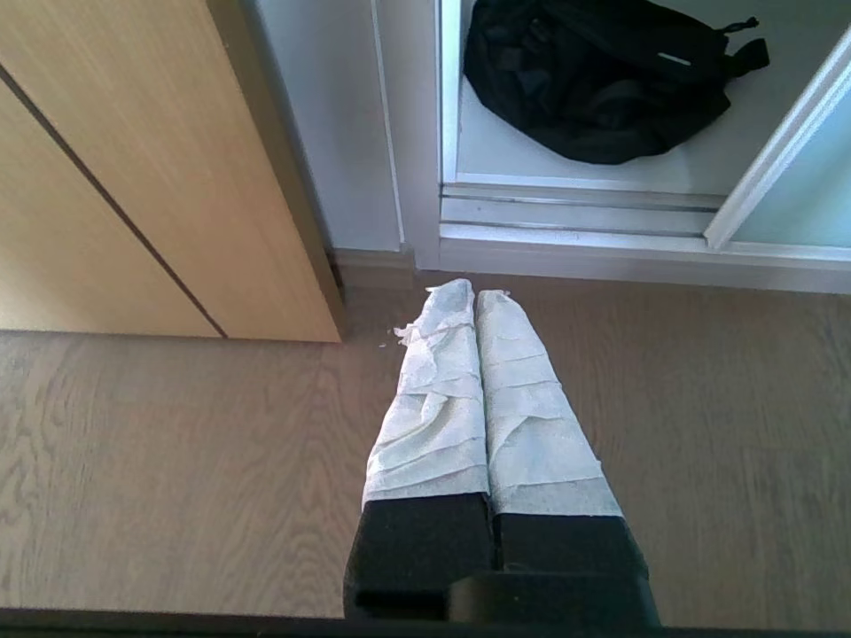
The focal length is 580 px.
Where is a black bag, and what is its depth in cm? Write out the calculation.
Position in the image: (604, 73)
Endpoints: (470, 81), (727, 81)
Apparent span = 727 − 470 = 257 px
True span ≈ 35.4 cm
Distance = focal length × true span / apparent span = 580 × 35.4 / 257 = 79.9 cm
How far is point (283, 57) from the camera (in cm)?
48.1
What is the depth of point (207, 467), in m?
0.714
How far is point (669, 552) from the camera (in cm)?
66.0
